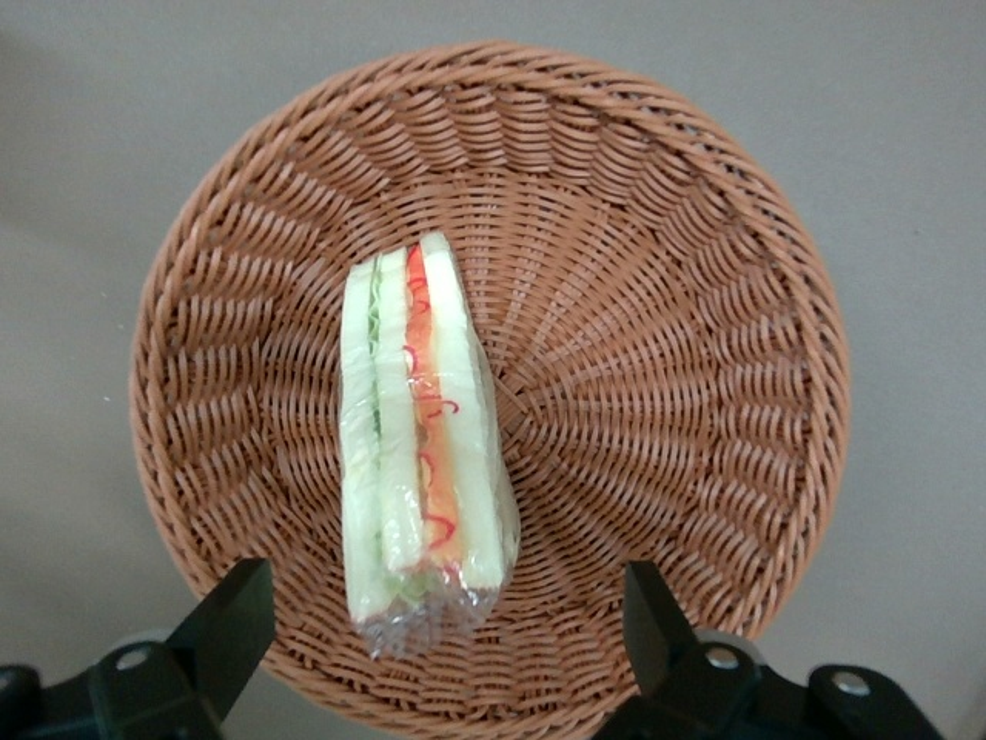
1. Say the depth of the sandwich located at x=419, y=449. Give it in centimetres. Answer in JSON.
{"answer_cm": 19.7}
2. What's the horizontal offset of the sandwich located at x=419, y=449 from the tool tip in this view (centimetres)? Answer in JSON. Positive means right.
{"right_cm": -1.3}
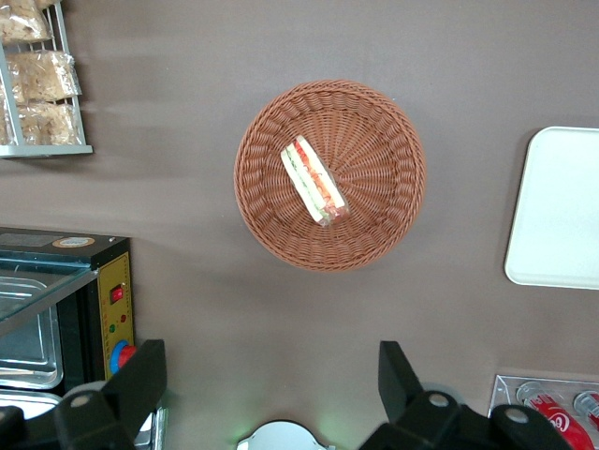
3. Say the depth of the sandwich located at x=314, y=181. Give it in centimetres. Answer in JSON.
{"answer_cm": 52.0}
4. What's the horizontal offset of the sandwich located at x=314, y=181 from the tool tip in this view (centimetres)? Answer in JSON. Count right as positive.
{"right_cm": 3.3}
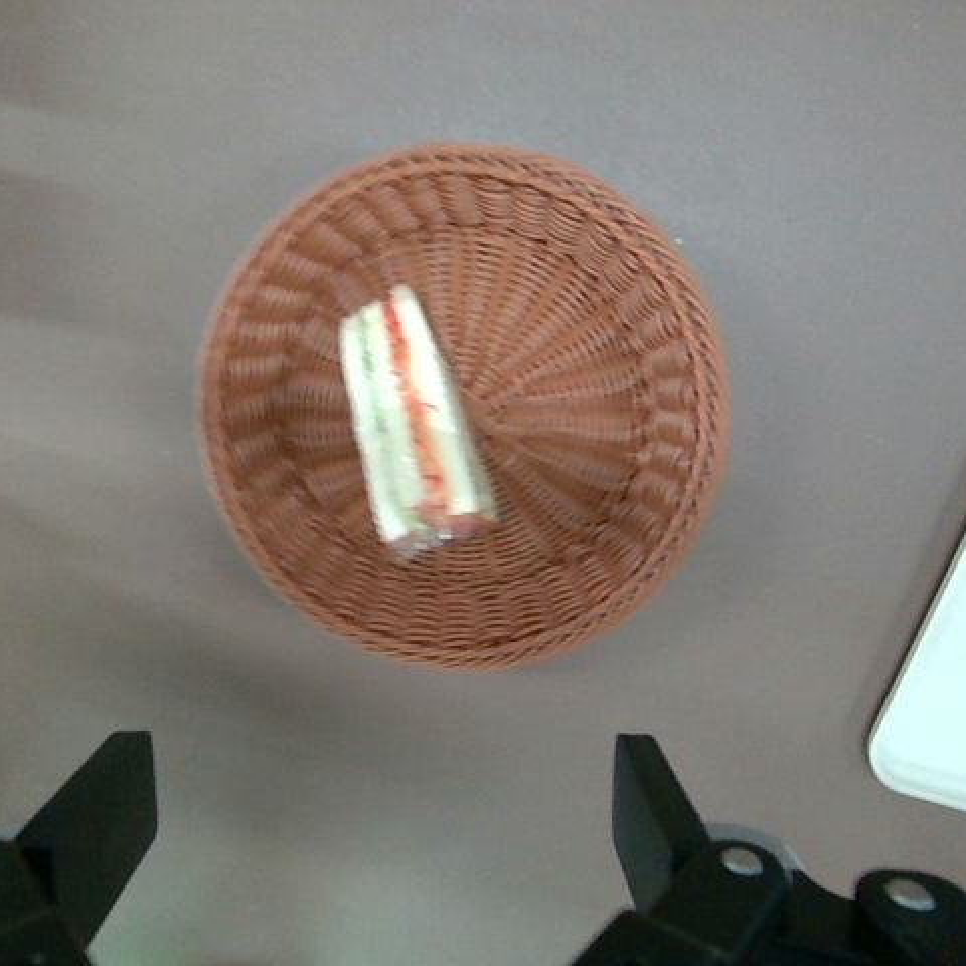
5. Say the depth of the round reddish-brown woven wicker basket located at x=604, y=302. Give it in centimetres. Answer in JSON.
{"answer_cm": 45.1}
6. What's the horizontal offset of the round reddish-brown woven wicker basket located at x=604, y=302 from the tool tip in this view (centimetres)? Answer in JSON. Use signs: + is right.
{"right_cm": 10.4}
